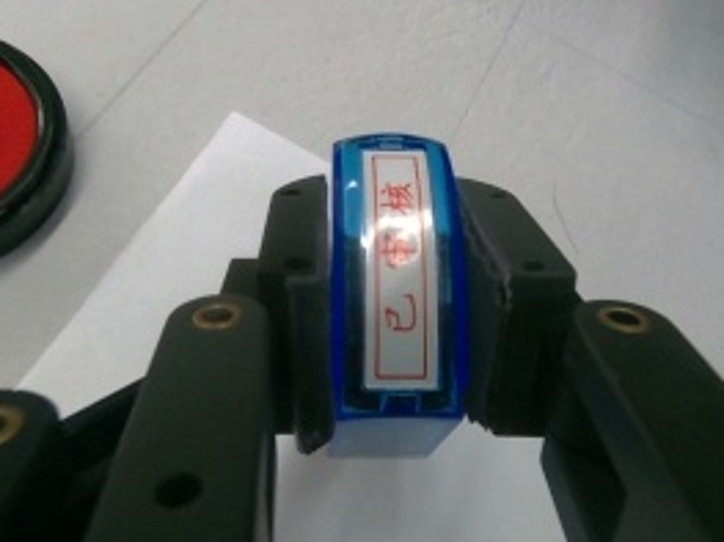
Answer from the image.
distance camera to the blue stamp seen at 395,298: 0.091 m.
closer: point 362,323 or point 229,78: Point 362,323.
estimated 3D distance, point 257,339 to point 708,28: 0.252 m.
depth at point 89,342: 0.140 m.
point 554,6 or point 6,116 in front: Point 6,116.
